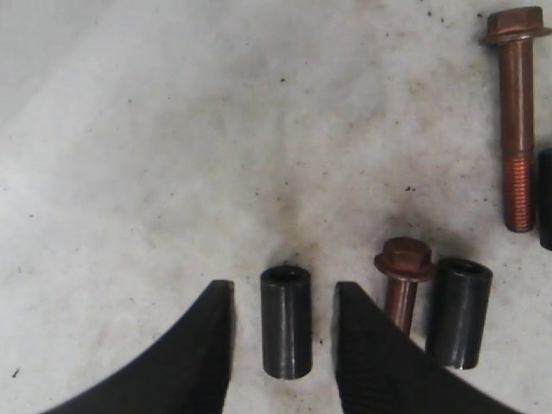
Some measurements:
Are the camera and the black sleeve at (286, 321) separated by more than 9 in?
No
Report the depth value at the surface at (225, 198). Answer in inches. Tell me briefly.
The surface at (225, 198) lies at roughly 5.9 in from the camera.
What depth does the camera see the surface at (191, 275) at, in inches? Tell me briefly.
The surface at (191, 275) has a depth from the camera of 6.1 in.
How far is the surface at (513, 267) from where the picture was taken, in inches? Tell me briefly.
The camera is separated from the surface at (513, 267) by 6.3 in.
